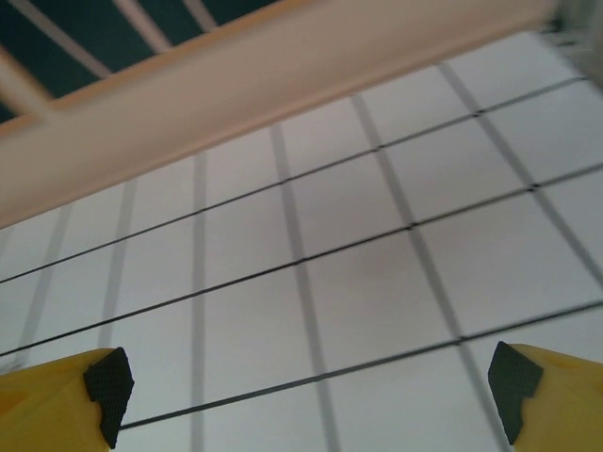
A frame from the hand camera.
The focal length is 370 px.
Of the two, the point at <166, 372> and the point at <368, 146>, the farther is the point at <368, 146>.
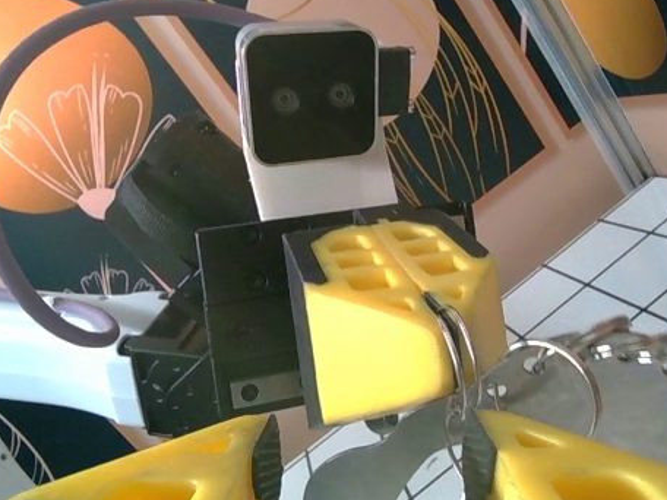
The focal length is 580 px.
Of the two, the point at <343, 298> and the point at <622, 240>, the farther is the point at <622, 240>.
